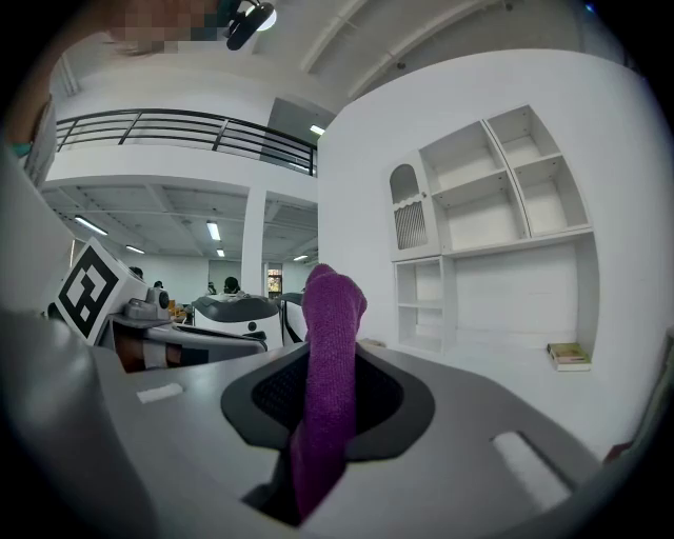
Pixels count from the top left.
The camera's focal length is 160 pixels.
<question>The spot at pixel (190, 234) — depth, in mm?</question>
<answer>3462</answer>
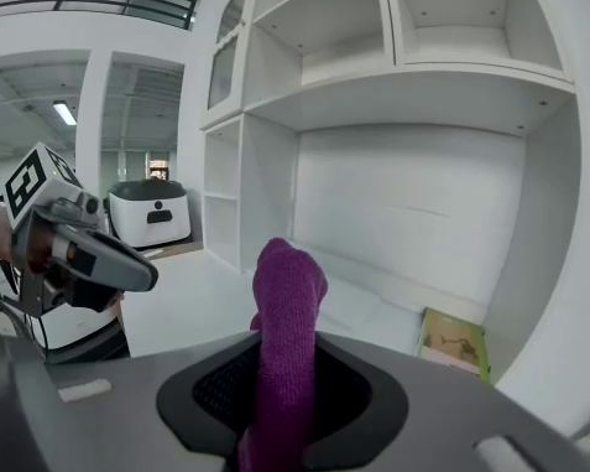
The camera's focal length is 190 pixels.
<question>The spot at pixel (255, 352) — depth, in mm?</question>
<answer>81</answer>
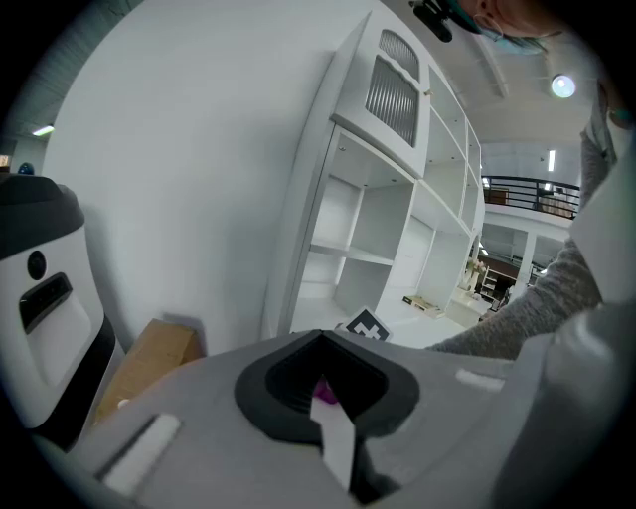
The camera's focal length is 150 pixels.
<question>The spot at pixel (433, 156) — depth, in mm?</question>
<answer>574</answer>
